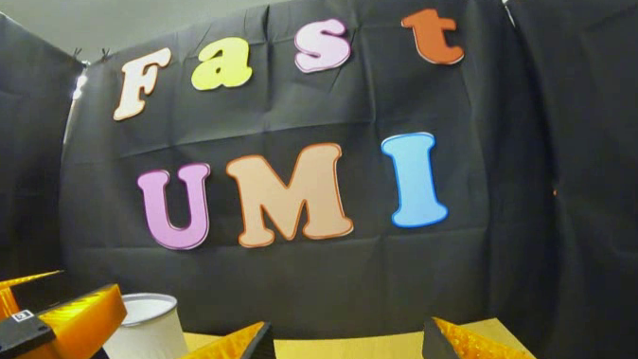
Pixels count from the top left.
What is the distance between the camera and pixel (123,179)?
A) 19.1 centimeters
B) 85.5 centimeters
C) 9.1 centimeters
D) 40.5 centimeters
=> B
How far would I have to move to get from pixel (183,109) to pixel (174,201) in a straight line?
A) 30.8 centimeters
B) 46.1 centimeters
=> A
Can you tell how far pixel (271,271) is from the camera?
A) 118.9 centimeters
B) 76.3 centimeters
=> B
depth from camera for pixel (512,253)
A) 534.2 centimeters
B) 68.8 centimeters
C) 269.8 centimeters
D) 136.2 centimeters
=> B
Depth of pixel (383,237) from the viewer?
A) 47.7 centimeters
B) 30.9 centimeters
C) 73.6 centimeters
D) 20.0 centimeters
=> C
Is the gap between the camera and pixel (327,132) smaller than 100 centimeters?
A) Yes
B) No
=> A
